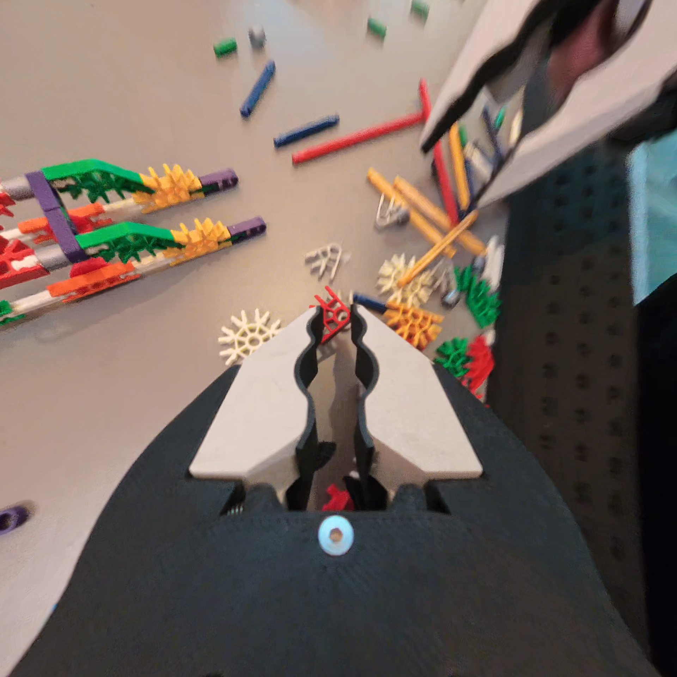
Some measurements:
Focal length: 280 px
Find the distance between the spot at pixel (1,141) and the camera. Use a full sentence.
The spot at pixel (1,141) sits 166 millimetres from the camera.
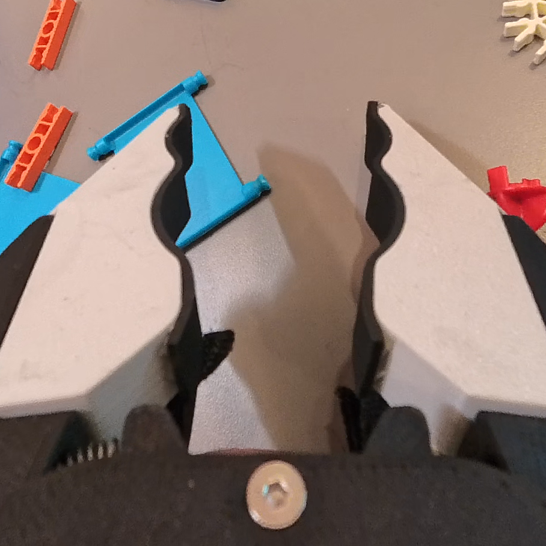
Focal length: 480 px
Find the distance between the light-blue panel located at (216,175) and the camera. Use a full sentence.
The light-blue panel located at (216,175) sits 170 millimetres from the camera.
